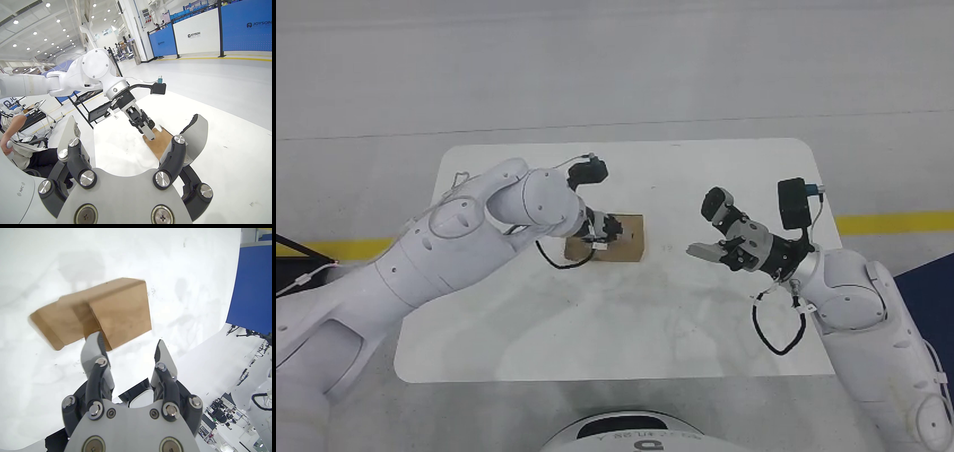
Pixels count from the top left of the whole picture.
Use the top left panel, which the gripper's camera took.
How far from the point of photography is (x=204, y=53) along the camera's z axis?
2.75m

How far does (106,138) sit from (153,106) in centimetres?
34.1

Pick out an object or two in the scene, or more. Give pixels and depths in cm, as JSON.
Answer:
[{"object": "carton", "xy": [162, 143], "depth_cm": 40.9}]

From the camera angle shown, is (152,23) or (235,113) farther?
(152,23)

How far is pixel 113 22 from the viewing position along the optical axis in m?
4.89

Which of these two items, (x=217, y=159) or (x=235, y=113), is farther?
(x=235, y=113)

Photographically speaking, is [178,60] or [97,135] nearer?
[97,135]

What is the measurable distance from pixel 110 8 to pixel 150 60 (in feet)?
10.50

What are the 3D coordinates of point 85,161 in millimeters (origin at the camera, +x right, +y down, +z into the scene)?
(-34, 39, 79)

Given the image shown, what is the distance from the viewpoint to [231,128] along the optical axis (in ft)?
1.13

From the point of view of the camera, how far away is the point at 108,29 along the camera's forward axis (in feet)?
16.20

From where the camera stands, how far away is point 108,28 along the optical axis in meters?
4.92

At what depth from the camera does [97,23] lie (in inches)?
185.84

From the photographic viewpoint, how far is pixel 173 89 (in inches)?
79.72

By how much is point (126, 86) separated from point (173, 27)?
3.94 metres

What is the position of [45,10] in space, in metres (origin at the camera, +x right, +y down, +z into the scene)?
(-2.921, -3.546, 3.224)

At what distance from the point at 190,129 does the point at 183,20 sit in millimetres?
3874

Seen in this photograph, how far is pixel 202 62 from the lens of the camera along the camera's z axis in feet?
8.07
